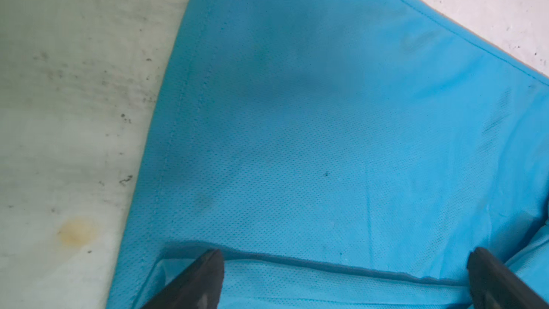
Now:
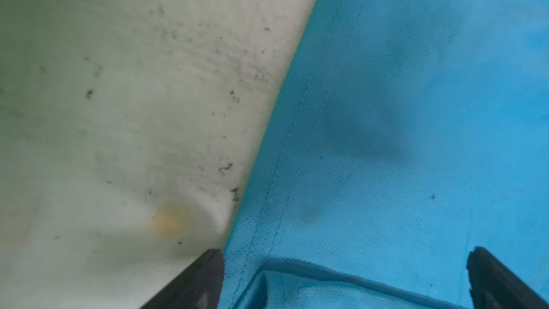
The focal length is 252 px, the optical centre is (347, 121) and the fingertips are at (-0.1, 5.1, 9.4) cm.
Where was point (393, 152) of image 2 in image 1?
[280, 140]
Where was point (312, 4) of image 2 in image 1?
[178, 26]
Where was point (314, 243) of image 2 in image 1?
[215, 227]
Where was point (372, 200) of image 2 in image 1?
[267, 183]
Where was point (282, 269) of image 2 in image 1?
[183, 256]
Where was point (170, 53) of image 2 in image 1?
[58, 90]
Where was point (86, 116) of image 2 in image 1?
out of view
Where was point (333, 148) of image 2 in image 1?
[218, 142]
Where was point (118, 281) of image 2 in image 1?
[30, 295]
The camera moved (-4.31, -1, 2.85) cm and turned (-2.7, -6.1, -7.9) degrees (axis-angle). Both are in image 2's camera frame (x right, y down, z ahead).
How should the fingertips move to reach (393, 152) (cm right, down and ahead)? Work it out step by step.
Match in image 1: (280, 140)
Lens distortion: small
Without the rotation = (280, 140) rotated by (2.7, 6.1, 7.9) degrees = (307, 120)
Parallax in x = 307 − 393 = -86 px
Pixels from centre = 307 − 347 = -40 px
Depth = (focal length × move right − pixels from centre × move ahead) / parallax = (252 × (-4.31) − (-40) × 2.85) / (-86) = (-1086.12 − (-114)) / (-86) = -972.12 / (-86) = 11.3 cm
Right of the camera = (x − centre x) × depth / focal length = (393 − 347) × 11.3 / 252 = 2.1 cm
Down from the camera = (y − centre y) × depth / focal length = (152 − 121) × 11.3 / 252 = 1.4 cm
Offset = (right, down, depth) − fingertips = (2.1, 1.4, 11.3) − (-0.1, 5.1, 9.4) = (2.2, -3.7, 1.9) cm
Would the fingertips close on that exact spot? no
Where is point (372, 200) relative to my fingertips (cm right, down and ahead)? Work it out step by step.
Match in image 1: (267, 183)
Lens distortion: small
Without the rotation = (267, 183) rotated by (2.7, 6.1, 7.9) degrees = (290, 160)
Parallax in x = 290 − 372 = -82 px
Pixels from centre = 290 − 347 = -57 px
Depth = (focal length × move right − pixels from centre × move ahead) / parallax = (252 × (-4.31) − (-57) × 2.85) / (-82) = (-1086.12 − (-162.45)) / (-82) = -923.67 / (-82) = 11.3 cm
Right of the camera ≈ 1.1 cm
Down from the camera ≈ 3.3 cm
Offset = (right, down, depth) − fingertips = (1.1, 3.3, 11.3) − (-0.1, 5.1, 9.4) = (1.2, -1.8, 1.9) cm
Would the fingertips close on that exact spot? no
